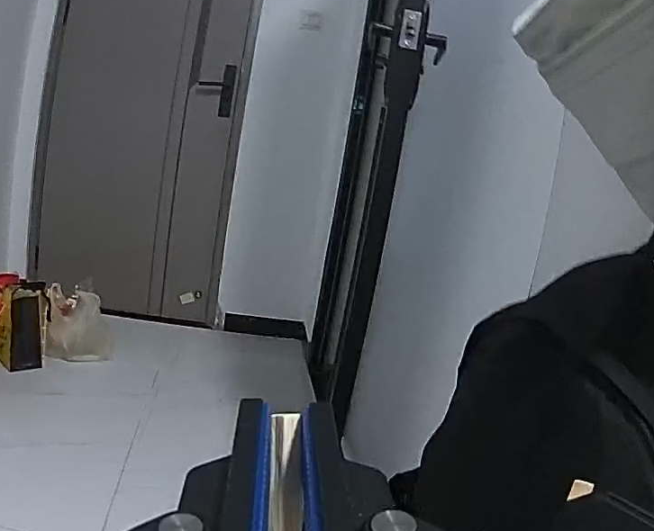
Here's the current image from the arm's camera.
Prompt: Nearer to camera: the spot at (333, 70), or the spot at (584, 93)?
Response: That would be the spot at (584, 93).

Prompt: From the camera, how far is the spot at (155, 323)?
Response: It's roughly 226 cm from the lens.

Prompt: Is the distance from the camera to the spot at (161, 118) smaller than the distance from the camera to the spot at (104, 339)?
Response: no

Prompt: depth of the spot at (56, 153)
Response: Roughly 213 cm.

Prompt: Does the spot at (244, 375) fall at a range of less than 100 cm from the camera?
Response: no

